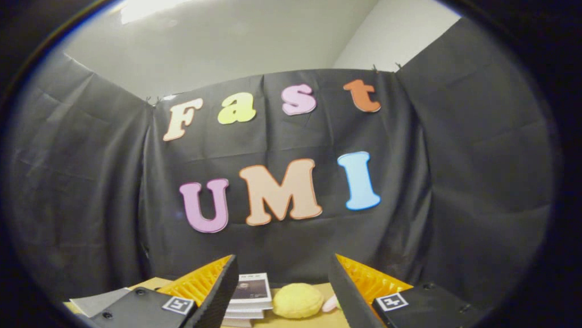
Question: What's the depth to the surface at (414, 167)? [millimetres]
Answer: Approximately 881 millimetres

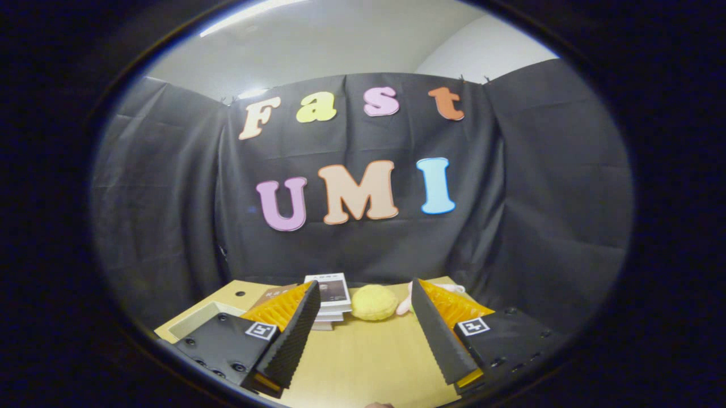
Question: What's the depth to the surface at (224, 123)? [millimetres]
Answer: Approximately 835 millimetres

